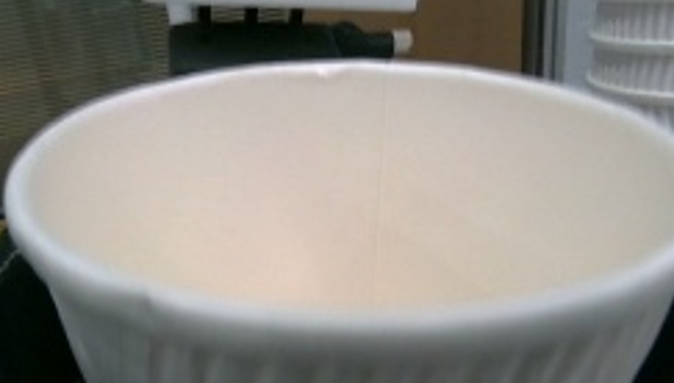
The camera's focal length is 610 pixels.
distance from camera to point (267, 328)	4 cm
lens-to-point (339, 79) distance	10 cm
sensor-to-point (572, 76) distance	194 cm
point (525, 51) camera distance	202 cm
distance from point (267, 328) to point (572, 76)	206 cm
